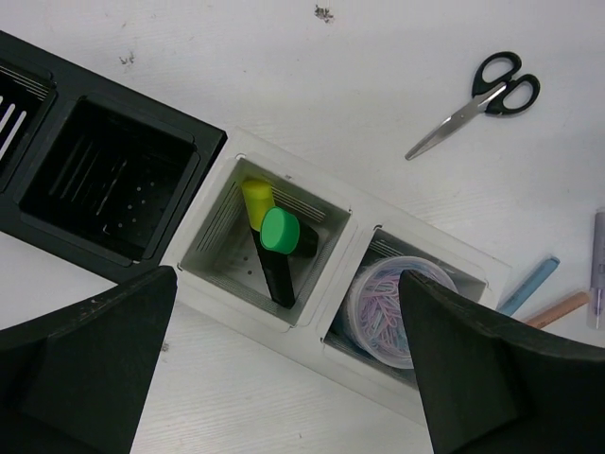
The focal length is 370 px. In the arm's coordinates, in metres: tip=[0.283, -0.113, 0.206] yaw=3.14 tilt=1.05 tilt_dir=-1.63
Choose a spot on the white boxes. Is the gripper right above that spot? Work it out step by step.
White boxes: at (352, 214)
Spot straight below the gripper: (275, 283)
Offset right in the picture ≈ 0.042 m
Offset up in the picture ≈ 0.038 m
Picture right, in the arm's axes = (cos(yaw), sin(yaw)) = (cos(3.14), sin(3.14)) = (-1.000, 0.002)
Picture up, in the arm's axes = (-sin(yaw), cos(yaw)) = (-0.002, -1.000)
Move = offset right * picture right + offset up * picture up = 0.042 * (-1.000, 0.002) + 0.038 * (-0.002, -1.000) = (-0.042, -0.038) m
New position = tip + move = (0.283, -0.113) + (-0.042, -0.038) = (0.241, -0.151) m
Distance to move = sqrt((-0.042)^2 + (-0.038)^2) = 0.057 m
Lined up (within 0.02 m)? 0.057 >= 0.02, so no
